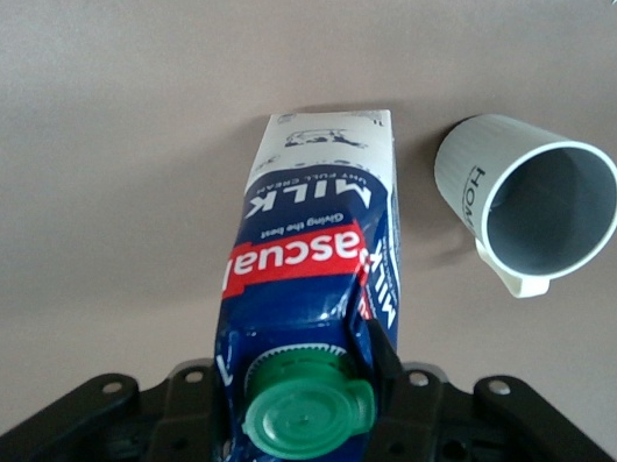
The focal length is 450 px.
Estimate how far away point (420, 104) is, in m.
0.317
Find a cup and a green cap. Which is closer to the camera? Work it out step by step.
Cup: at (537, 194), depth ≈ 31.6 cm
Green cap: at (309, 404), depth ≈ 12.2 cm
Depths: 12.2 < 31.6
Closer: green cap
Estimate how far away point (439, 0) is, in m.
0.295
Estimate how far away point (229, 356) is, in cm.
12.9
